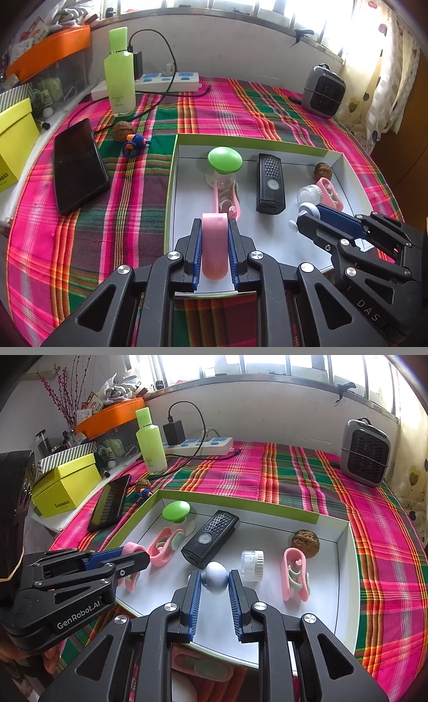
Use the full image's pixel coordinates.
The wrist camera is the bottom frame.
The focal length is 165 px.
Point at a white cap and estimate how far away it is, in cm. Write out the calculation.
Location: (253, 566)
Opposite edges: (250, 582), (252, 550)
Span in pixels = √((252 − 250)² + (582 − 550)²) = 32 px
Physical span ≈ 2.7 cm
Depth = focal length × physical span / span in pixels = 165 × 2.7 / 32 = 13.9 cm
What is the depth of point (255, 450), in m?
0.361
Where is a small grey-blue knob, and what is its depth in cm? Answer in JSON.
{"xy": [215, 578], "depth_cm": 11.4}
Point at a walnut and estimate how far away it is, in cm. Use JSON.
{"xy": [305, 543], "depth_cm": 13.9}
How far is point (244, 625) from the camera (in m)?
0.068
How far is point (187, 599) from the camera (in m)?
0.086
